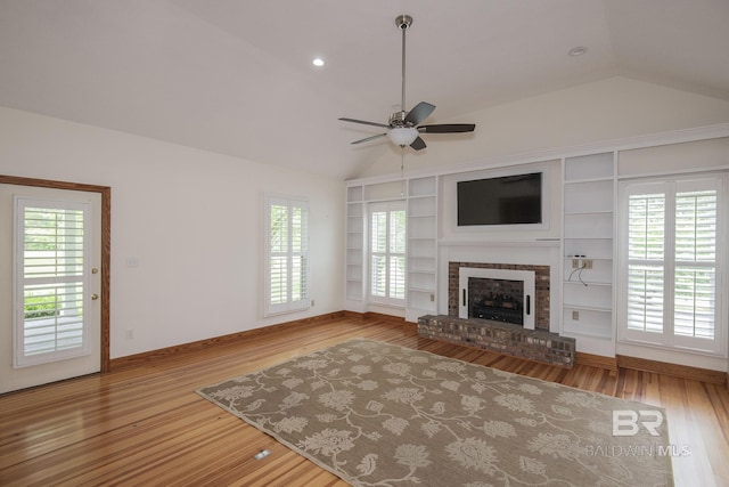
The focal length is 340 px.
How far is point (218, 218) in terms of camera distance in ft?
16.9

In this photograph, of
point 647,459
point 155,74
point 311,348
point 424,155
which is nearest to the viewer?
point 647,459

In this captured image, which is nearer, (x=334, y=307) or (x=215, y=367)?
(x=215, y=367)

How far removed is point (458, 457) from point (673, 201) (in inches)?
151

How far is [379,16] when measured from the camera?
312cm

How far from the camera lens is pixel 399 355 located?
4633 millimetres

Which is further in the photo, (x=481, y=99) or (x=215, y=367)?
(x=481, y=99)

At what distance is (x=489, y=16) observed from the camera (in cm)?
313

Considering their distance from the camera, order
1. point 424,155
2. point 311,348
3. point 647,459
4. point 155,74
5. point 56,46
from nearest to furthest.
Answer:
point 647,459
point 56,46
point 155,74
point 311,348
point 424,155

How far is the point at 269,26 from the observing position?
3.30 m

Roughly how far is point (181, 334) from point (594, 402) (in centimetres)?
505

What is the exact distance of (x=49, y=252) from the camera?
143 inches

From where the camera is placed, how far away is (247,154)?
5387 millimetres

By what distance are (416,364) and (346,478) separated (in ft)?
7.22

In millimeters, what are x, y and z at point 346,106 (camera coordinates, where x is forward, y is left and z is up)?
(5039, 265, 2054)

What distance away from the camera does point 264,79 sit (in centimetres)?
412

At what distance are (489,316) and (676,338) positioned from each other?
85.8 inches

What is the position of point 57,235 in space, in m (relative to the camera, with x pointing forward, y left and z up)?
(3.70, 3.39, 0.09)

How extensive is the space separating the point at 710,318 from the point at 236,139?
6.34 metres

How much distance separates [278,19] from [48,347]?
4183mm

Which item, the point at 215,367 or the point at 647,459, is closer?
the point at 647,459

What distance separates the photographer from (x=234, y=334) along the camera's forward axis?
17.5 feet

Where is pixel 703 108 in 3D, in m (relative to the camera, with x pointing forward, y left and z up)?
(3.82, -3.86, 1.53)
